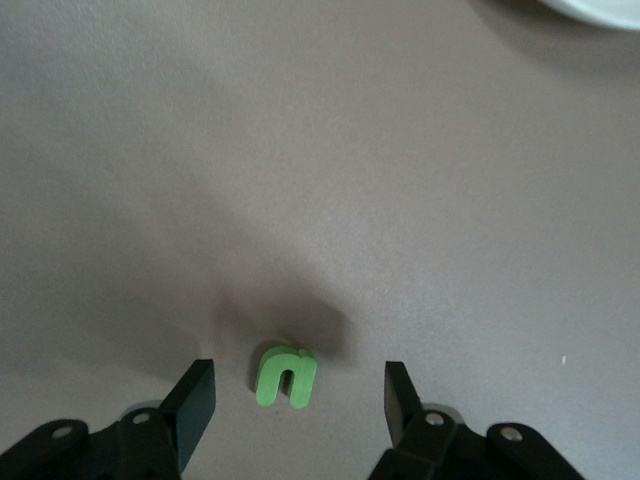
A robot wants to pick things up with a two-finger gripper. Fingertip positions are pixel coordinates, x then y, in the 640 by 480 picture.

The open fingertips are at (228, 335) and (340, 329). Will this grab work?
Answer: No

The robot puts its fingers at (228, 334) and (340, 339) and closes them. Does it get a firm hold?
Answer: No

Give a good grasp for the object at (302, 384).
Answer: [[230, 368], [334, 377]]

